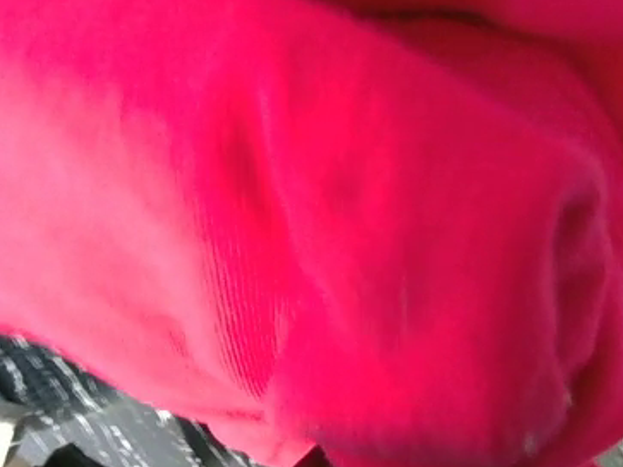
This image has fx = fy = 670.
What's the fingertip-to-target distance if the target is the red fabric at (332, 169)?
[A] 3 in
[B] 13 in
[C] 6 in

A

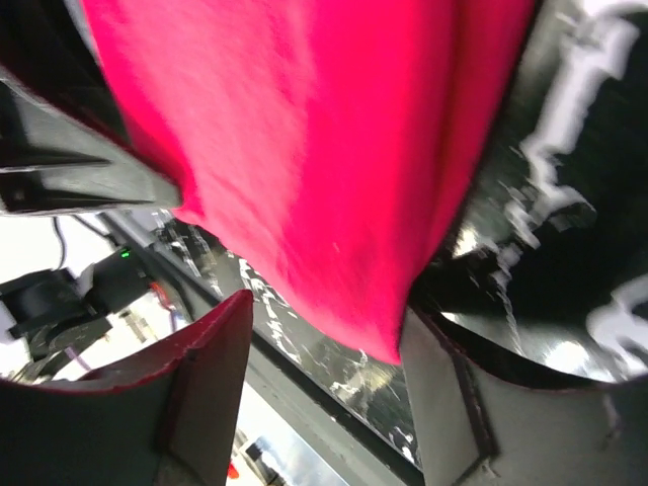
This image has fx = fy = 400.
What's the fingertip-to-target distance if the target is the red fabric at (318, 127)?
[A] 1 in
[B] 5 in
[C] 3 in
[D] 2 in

C

